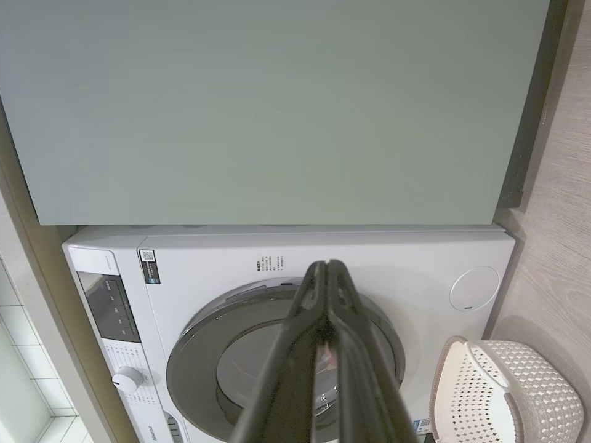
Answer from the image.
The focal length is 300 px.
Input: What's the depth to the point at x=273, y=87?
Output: 483 mm.
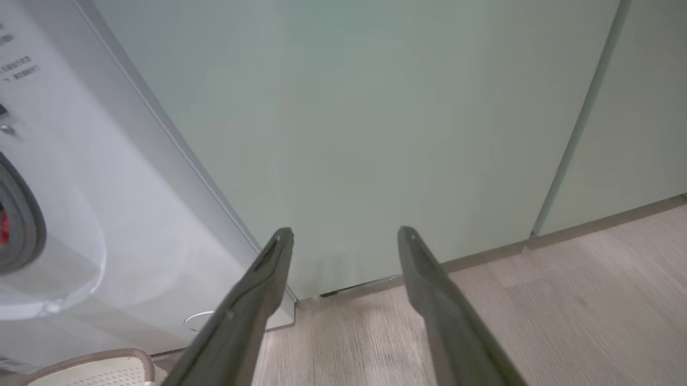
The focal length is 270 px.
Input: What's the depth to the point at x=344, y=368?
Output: 471 mm.
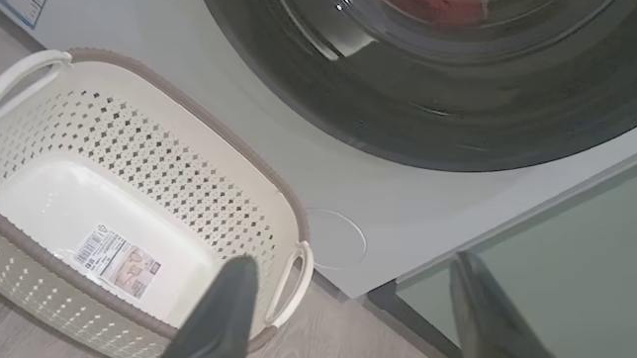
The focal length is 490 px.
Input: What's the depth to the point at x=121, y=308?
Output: 406 mm.
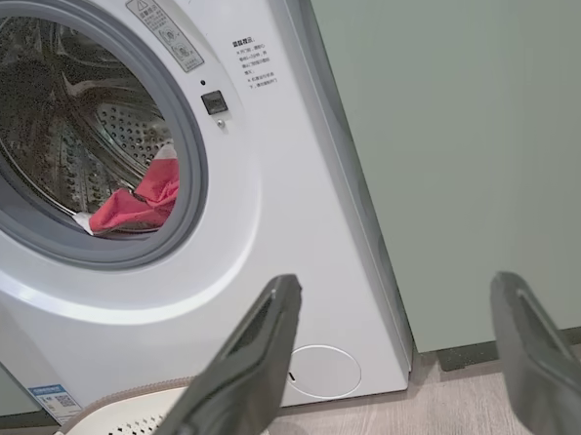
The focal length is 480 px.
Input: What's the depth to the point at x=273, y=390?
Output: 90 mm.
